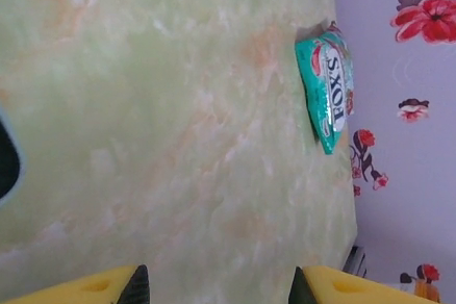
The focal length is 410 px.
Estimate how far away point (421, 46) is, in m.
0.598
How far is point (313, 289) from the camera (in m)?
0.077
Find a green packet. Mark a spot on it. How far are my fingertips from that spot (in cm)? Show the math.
Where the fingertips would meet: at (221, 259), depth ≈ 9.5 cm
Green packet: at (330, 92), depth ≈ 46.2 cm
Ahead = object depth - fingertip depth = 46.2 - 9.5 = 36.7 cm
Right of the fingertips ≈ 12.8 cm
Down from the fingertips ≈ -7.5 cm
Distance = sqrt(ahead^2 + right^2 + down^2) = sqrt(36.7^2 + 12.8^2 + (-7.5)^2) = 39.6 cm
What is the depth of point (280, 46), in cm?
40.3
